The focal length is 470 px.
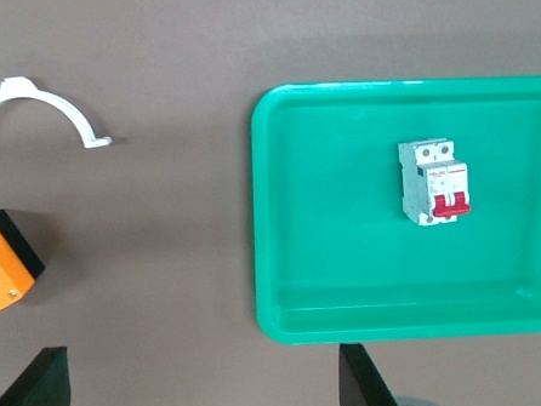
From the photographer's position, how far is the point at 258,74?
1.442ft

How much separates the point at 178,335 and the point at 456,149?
0.346 meters

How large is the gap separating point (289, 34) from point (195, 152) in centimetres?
14.2

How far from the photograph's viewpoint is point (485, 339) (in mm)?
545

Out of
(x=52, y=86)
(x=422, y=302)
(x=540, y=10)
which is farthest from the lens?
(x=422, y=302)

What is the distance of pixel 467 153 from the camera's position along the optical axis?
0.482 metres

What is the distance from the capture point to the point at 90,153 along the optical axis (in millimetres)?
443

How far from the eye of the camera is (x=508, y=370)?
0.559 m

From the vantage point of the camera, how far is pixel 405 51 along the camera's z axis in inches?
17.64

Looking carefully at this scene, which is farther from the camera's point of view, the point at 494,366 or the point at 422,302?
the point at 494,366

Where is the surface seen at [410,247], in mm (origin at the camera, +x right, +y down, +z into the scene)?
(145, 46, 504)

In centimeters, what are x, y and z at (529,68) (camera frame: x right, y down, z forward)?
(24.9, -13.1, 46.5)

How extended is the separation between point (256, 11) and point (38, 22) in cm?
20.0

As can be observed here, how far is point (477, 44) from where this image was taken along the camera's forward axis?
1.487 feet

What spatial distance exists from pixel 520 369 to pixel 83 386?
1.622 ft

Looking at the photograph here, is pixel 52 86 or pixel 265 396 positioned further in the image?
pixel 265 396

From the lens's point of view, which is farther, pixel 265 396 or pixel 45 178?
pixel 265 396

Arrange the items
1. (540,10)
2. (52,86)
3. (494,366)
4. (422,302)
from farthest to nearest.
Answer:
1. (494,366)
2. (422,302)
3. (540,10)
4. (52,86)

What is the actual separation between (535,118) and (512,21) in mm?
98

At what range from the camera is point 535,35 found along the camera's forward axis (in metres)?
0.457

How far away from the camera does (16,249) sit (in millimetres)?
436

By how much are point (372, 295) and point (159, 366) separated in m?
0.245

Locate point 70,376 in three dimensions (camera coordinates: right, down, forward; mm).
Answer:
(-220, 191, 508)
